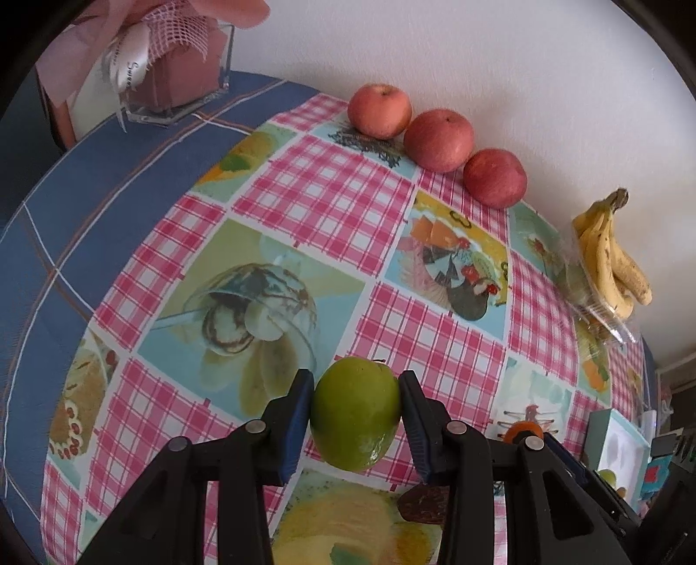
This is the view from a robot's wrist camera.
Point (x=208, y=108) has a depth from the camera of 22 centimeters.
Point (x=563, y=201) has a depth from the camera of 28 centimeters.
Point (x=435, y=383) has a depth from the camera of 17 centimeters.
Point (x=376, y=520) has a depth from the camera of 12 centimeters.
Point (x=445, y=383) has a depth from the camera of 17 centimeters.
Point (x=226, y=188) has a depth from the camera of 18 centimeters.
